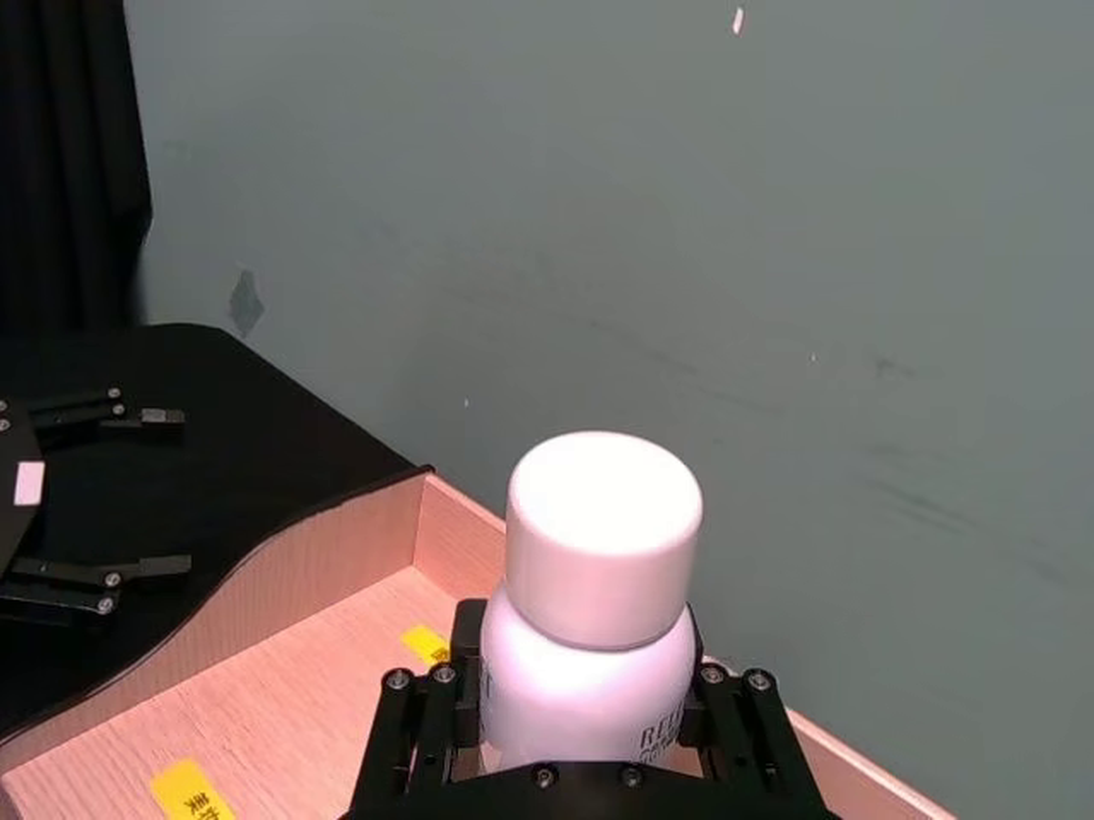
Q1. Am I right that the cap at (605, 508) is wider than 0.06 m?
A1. no

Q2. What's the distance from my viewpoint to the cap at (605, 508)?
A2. about 11.4 cm

